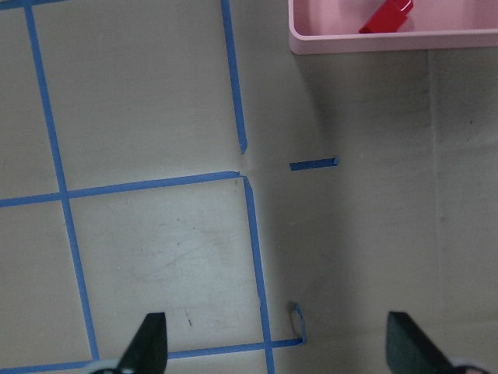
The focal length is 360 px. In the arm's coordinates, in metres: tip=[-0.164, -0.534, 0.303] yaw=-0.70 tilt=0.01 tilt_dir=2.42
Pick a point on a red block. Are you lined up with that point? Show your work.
Red block: at (385, 15)
Spot straight below the gripper: (265, 205)
Error right in the picture: about 0.137 m
Error up in the picture: about 0.219 m
Picture right, in the arm's axes = (cos(yaw), sin(yaw)) = (cos(-0.70), sin(-0.70)) = (0.765, -0.644)
Picture up, in the arm's axes = (-sin(yaw), cos(yaw)) = (0.644, 0.765)
Move = error right * picture right + error up * picture up = 0.137 * (0.765, -0.644) + 0.219 * (0.644, 0.765) = (0.246, 0.079) m
Target = tip + move = (-0.164, -0.534) + (0.246, 0.079) = (0.082, -0.455) m
Length of the move = sqrt(0.246^2 + 0.079^2) = 0.258 m
Lined up (within 0.02 m)? 0.258 >= 0.02, so no
